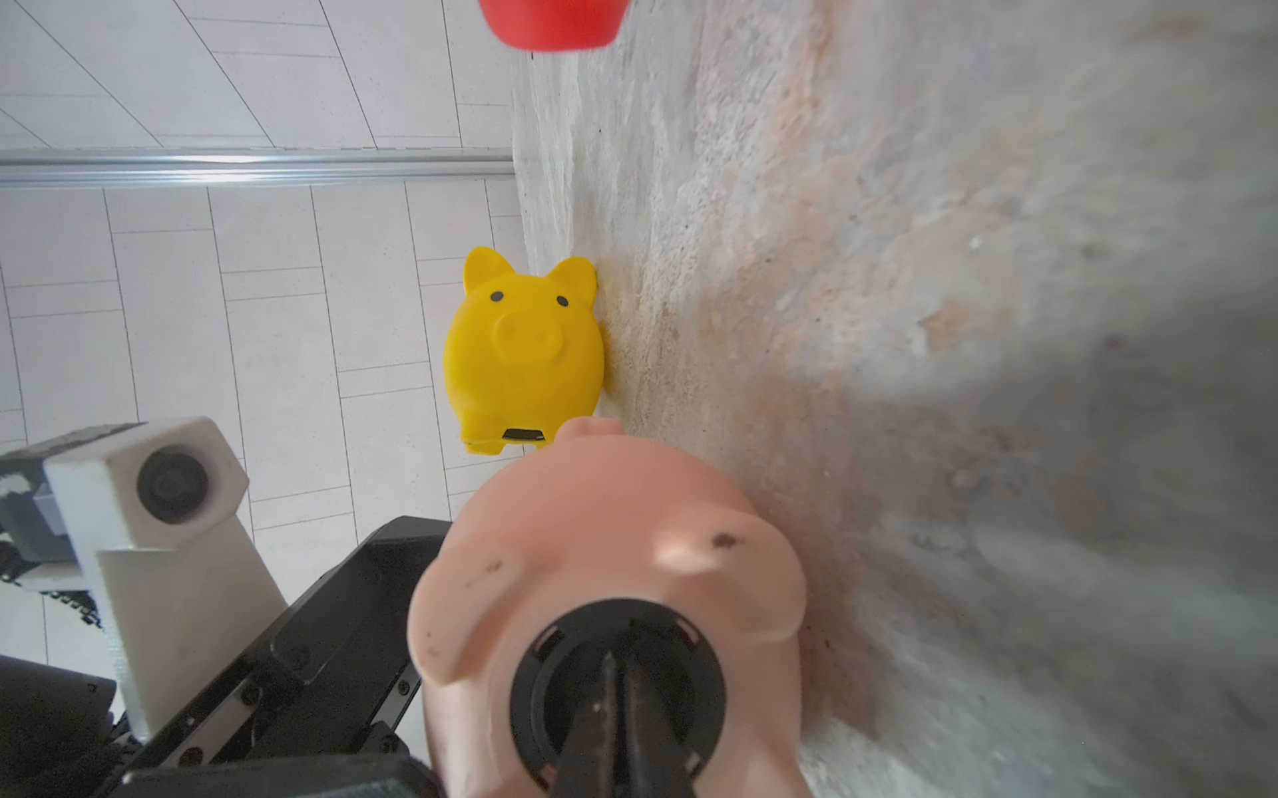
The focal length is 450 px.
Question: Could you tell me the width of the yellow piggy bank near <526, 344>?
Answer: approx. 9.5 cm

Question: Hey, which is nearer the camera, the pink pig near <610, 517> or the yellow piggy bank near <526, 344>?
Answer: the pink pig

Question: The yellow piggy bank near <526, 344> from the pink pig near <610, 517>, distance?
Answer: approx. 17.3 cm

